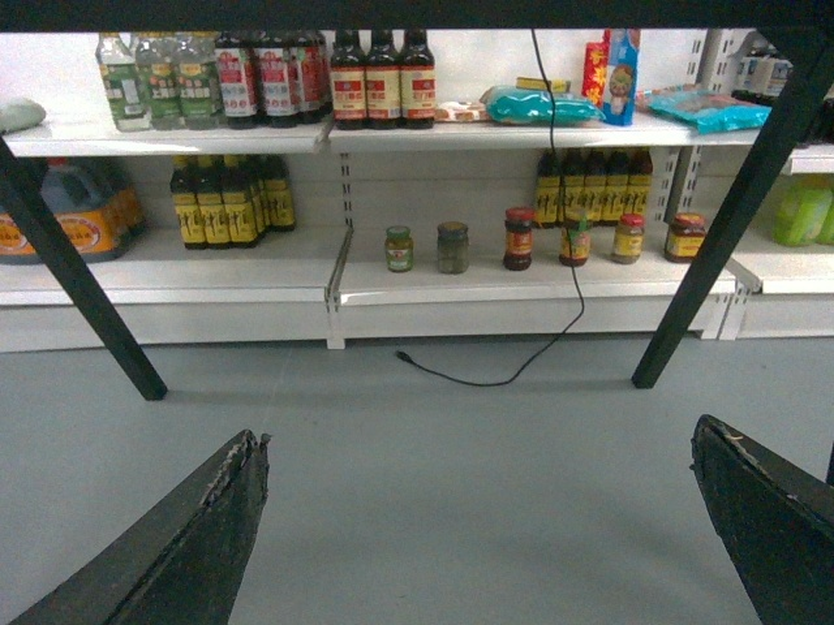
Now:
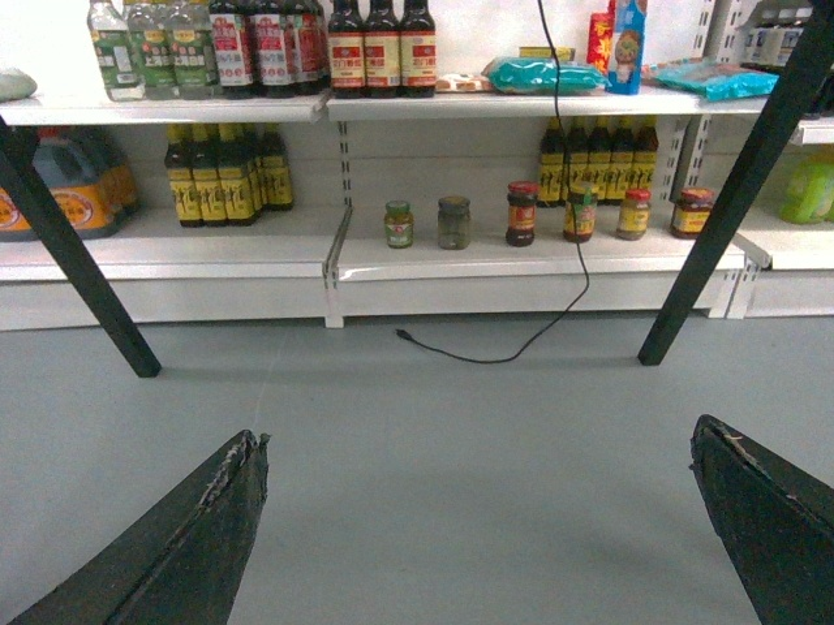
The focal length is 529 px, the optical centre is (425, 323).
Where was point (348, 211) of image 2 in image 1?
[349, 232]
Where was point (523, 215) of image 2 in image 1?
[520, 241]
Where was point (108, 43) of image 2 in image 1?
[117, 77]
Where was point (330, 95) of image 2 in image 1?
[332, 125]
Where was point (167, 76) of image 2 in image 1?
[173, 107]
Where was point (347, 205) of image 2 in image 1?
[348, 225]
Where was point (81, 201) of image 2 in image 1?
[88, 225]
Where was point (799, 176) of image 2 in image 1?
[790, 200]
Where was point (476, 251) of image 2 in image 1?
[474, 276]
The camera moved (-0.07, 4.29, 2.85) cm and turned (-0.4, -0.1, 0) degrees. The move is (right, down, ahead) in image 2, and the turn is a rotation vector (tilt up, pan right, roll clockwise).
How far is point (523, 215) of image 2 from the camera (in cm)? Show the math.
In image 1: (520, 241)
Lens distortion: small
Corrected for the turn = (520, 241) rotated by (0.4, 0.1, 0) degrees = (521, 237)
Parallax in y = 237 − 215 = 22 px
Pixels from centre = 237 − 323 = -86 px
Depth = (focal length × move down − pixels from centre × move ahead) / parallax = (529 × 4.29 − (-86) × 2.85) / 22 = (2269.41 − (-245.1)) / 22 = 2514.51 / 22 = 114.3 cm
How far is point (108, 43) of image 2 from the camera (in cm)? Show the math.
In image 1: (117, 77)
Lens distortion: small
Corrected for the turn = (117, 77) rotated by (0.4, 0.1, 0) degrees = (117, 73)
Parallax in y = 73 − 43 = 30 px
Pixels from centre = 73 − 323 = -250 px
Depth = (focal length × move down − pixels from centre × move ahead) / parallax = (529 × 4.29 − (-250) × 2.85) / 30 = (2269.41 − (-712.5)) / 30 = 2981.91 / 30 = 99.4 cm
